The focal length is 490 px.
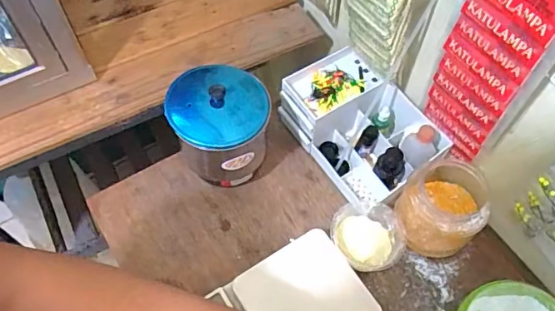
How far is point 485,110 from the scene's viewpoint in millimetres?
583

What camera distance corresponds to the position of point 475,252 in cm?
72.5

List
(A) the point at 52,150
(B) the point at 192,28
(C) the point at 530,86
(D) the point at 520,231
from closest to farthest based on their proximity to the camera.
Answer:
(C) the point at 530,86, (D) the point at 520,231, (A) the point at 52,150, (B) the point at 192,28

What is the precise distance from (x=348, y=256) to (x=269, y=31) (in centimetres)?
38.8

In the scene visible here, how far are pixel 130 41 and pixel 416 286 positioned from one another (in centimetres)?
58.3

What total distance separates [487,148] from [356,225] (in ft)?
0.685

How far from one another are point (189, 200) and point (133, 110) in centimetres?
16.1

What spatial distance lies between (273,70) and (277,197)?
210 millimetres

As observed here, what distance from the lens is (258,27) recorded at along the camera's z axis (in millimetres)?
822

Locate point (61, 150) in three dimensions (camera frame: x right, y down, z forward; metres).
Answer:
(-0.327, -0.008, 0.748)

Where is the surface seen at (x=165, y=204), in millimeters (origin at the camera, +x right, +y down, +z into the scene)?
(-170, 75, 750)

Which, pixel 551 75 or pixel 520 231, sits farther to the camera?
pixel 520 231

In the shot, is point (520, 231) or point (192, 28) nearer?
point (520, 231)

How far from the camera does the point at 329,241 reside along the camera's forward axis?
681 millimetres

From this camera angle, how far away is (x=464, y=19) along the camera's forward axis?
0.527 metres

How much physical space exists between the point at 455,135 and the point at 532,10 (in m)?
0.248

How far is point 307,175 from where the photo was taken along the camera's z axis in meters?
0.776

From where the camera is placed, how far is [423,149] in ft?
2.290

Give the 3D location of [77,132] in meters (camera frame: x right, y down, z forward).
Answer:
(-0.292, -0.033, 0.721)

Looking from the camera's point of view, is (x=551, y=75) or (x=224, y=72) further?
(x=224, y=72)

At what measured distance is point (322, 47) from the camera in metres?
0.818

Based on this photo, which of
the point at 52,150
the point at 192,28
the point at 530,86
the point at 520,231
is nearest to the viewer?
the point at 530,86

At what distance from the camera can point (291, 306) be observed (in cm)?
64.3
